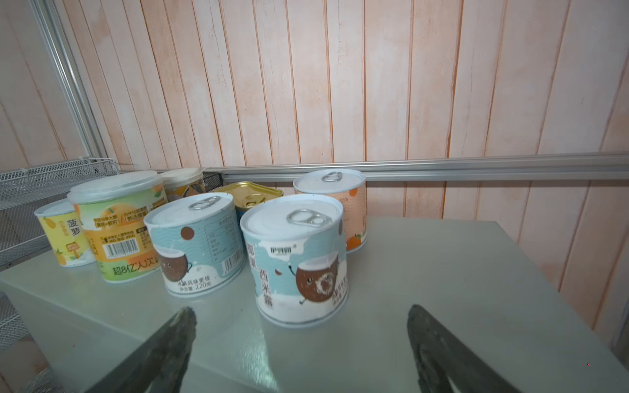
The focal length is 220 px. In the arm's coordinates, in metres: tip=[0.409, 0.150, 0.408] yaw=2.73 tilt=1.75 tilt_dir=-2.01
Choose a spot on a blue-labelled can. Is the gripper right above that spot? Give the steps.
Blue-labelled can: at (193, 225)
Going straight down, the gripper lands: below the image
Gap right in the image ≈ -0.078 m
Gap up in the image ≈ 0.082 m
Image right, in the arm's axes = (cos(yaw), sin(yaw)) = (cos(2.73), sin(2.73)) = (-0.916, 0.400)
Image up, in the arm's axes = (-sin(yaw), cos(yaw)) = (-0.400, -0.916)
Move = gap right × image right + gap up × image up = -0.078 × (-0.916, 0.400) + 0.082 × (-0.400, -0.916) = (0.039, -0.106) m
New position = tip + move = (0.409, 0.150) + (0.039, -0.106) = (0.448, 0.044) m
Length of the move = √(0.039² + (-0.106)²) = 0.113 m
Lined up (within 0.02 m)? 0.113 ≥ 0.02, so no
